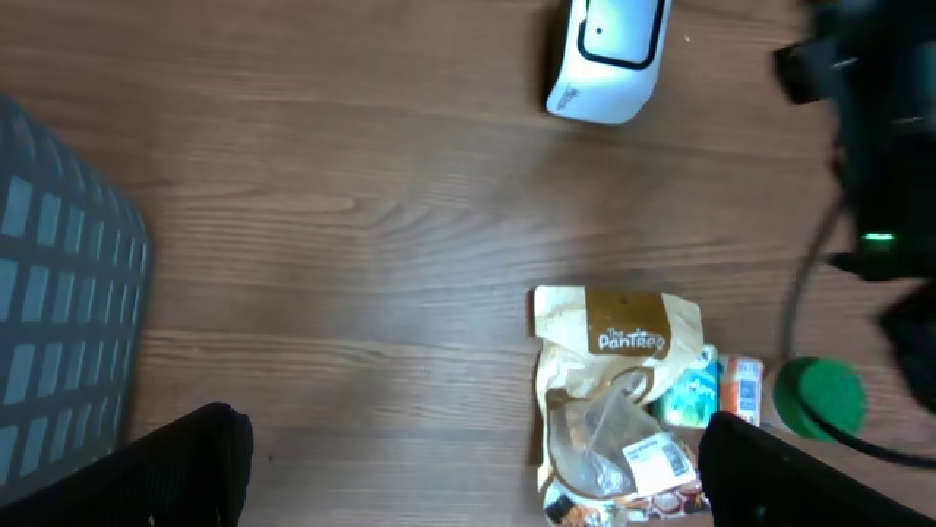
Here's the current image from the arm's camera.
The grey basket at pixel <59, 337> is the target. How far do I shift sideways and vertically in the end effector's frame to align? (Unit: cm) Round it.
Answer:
It's 21 cm left and 7 cm down in the gripper's frame.
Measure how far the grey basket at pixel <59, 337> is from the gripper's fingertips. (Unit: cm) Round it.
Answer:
26 cm in a straight line.
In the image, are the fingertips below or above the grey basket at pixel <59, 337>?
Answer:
The fingertips appear below the grey basket at pixel <59, 337> in the image.
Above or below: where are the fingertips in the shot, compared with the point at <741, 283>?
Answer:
In the shot, the fingertips are below the point at <741, 283>.
